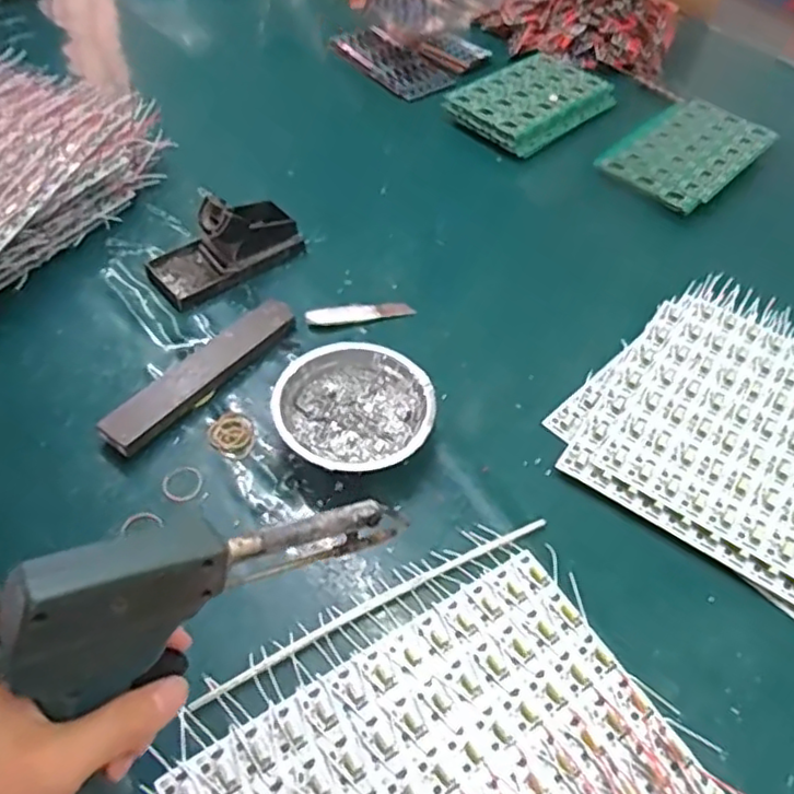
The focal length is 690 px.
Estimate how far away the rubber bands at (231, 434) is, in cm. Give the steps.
Edges: (208, 435), (255, 435)
Real span across the line of sight ≈ 3.9 cm
Span in the image = 255 - 208 = 47 px
Distance = focal length · real span / span in the image = 690 · 3.9 / 47 = 57.3 cm
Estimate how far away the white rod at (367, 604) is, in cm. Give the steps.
Edges: (187, 706), (536, 521)
Real span across the line of sight ≈ 28.1 cm
Span in the image = √((536 - 187)² + (706 - 521)²) = 395 px
Distance = focal length · real span / span in the image = 690 · 28.1 / 395 = 49.1 cm
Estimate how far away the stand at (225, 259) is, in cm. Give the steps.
Edges: (149, 278), (283, 210)
Real span across the line of sight ≈ 15.2 cm
Span in the image = √((283 - 149)² + (278 - 210)²) = 150 px
Distance = focal length · real span / span in the image = 690 · 15.2 / 150 = 69.9 cm
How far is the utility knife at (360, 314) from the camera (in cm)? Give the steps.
Edges: (305, 319), (413, 308)
Real span across the line of sight ≈ 10.6 cm
Span in the image = √((413 - 305)² + (319 - 308)²) = 109 px
Distance = focal length · real span / span in the image = 690 · 10.6 / 109 = 67.1 cm
